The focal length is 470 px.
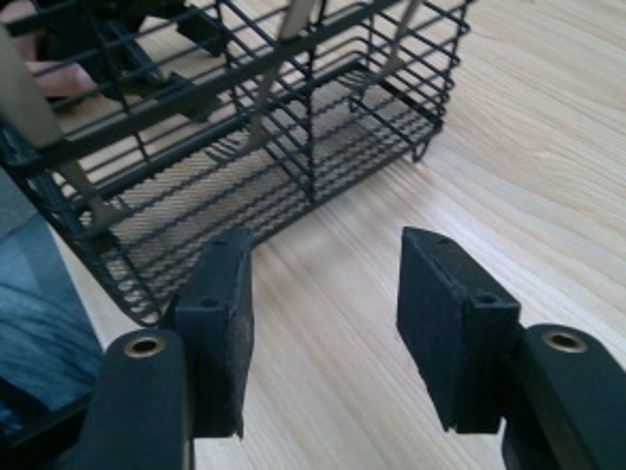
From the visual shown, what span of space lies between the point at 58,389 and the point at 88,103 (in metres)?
0.209

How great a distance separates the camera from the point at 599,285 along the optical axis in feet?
0.793

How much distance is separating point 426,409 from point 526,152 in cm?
17.6

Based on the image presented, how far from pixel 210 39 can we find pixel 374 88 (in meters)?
0.134

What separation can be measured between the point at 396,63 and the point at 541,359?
21.5cm

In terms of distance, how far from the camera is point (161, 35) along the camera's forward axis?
0.390 meters

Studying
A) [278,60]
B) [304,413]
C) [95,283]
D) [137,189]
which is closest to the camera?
[278,60]

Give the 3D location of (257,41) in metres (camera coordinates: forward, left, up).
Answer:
(0.389, 0.047, 0.163)

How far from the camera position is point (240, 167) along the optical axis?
30.0 centimetres

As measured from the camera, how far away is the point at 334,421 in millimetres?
207

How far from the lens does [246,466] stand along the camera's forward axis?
0.197 m

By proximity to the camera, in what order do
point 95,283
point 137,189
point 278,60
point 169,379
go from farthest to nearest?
point 137,189
point 95,283
point 278,60
point 169,379

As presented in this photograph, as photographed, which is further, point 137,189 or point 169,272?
point 137,189

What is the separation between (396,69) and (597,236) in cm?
14.2

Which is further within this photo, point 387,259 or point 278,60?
point 387,259

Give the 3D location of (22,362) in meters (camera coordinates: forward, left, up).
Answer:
(0.296, 0.192, -0.084)

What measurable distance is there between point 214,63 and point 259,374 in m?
0.266

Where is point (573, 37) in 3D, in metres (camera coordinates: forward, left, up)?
(0.364, -0.200, 0.152)

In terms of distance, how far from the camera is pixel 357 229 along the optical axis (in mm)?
266

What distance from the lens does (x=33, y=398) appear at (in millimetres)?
270

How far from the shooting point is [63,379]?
0.295 m

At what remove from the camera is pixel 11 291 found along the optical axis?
12.69 inches

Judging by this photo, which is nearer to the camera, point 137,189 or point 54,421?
point 54,421
